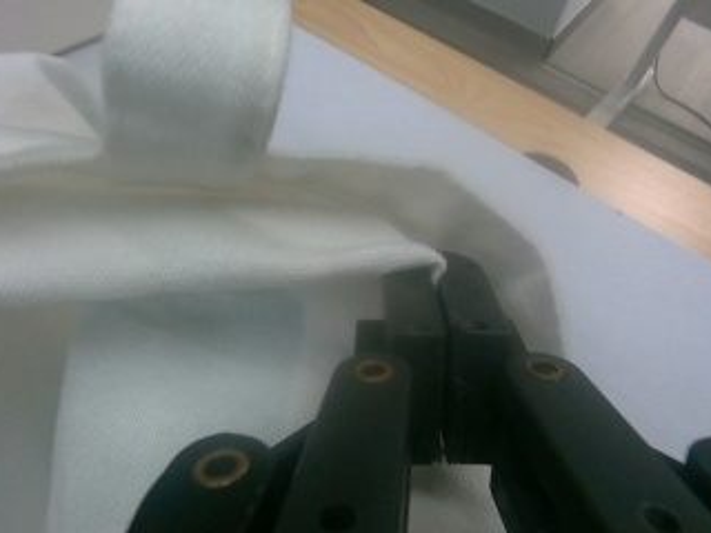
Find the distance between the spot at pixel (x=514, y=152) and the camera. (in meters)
It's about 0.305 m away.

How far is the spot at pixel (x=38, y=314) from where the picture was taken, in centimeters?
The camera is 20.6 cm from the spot at pixel (x=38, y=314).

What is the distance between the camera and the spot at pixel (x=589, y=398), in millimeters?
The camera is 63 mm from the spot at pixel (x=589, y=398).

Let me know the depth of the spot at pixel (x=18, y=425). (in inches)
7.2 in from the camera.

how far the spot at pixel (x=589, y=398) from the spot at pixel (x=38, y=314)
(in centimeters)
About 21.6 cm apart.

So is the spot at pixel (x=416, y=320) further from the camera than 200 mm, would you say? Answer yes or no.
No.

